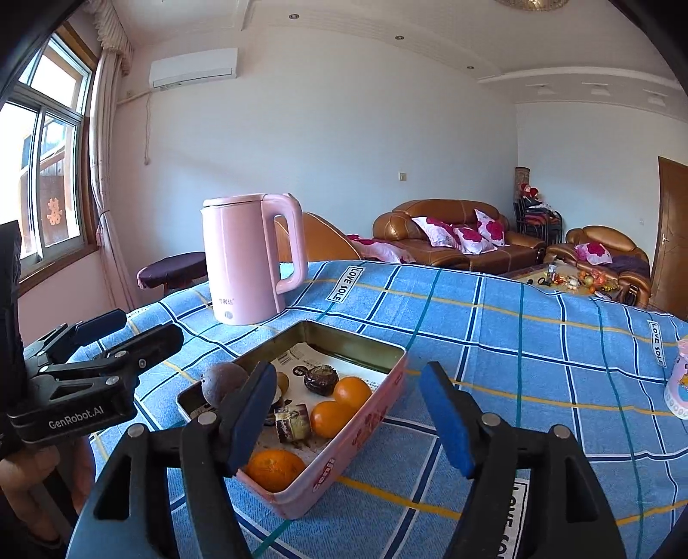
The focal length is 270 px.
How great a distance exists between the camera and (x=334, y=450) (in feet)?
0.538

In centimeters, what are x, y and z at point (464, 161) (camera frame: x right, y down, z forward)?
(152.4, -174.9, 286.7)

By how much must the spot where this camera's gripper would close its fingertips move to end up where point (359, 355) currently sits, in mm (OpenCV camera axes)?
(14, 36, 187)

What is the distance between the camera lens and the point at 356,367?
12.18 inches

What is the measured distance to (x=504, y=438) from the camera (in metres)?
0.066

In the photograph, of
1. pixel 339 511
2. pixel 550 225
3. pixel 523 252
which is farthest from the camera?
pixel 550 225

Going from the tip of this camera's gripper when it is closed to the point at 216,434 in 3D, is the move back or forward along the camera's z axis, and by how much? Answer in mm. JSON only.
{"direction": "back", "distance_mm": 58}

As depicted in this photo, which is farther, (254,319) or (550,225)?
(550,225)

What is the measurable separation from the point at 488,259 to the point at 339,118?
194.1 centimetres

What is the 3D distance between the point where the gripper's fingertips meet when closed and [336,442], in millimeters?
77

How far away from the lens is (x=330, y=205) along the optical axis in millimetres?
2398

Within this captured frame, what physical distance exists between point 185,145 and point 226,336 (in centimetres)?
217.4

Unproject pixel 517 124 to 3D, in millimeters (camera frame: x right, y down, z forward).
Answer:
(2884, -2900, 3065)

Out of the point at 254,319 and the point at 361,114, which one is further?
the point at 361,114

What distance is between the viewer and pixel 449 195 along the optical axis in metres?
2.925

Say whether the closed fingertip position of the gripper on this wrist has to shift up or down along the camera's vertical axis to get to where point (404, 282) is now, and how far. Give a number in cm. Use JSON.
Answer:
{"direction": "up", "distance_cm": 6.0}

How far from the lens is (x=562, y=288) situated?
1272 mm

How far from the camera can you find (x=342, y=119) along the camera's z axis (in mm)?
2135

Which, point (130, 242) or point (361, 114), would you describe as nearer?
point (130, 242)

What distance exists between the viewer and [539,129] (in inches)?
106.97

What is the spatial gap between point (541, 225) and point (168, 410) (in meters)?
4.056

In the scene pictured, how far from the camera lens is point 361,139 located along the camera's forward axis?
2284 mm

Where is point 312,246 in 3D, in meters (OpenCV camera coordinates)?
(-0.159, -0.227, 1.195)

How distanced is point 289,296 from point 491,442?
18.59 inches

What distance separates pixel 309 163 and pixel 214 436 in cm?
247.3

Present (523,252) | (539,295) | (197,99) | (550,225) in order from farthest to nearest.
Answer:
(550,225) → (523,252) → (197,99) → (539,295)

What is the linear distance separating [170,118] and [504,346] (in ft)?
8.539
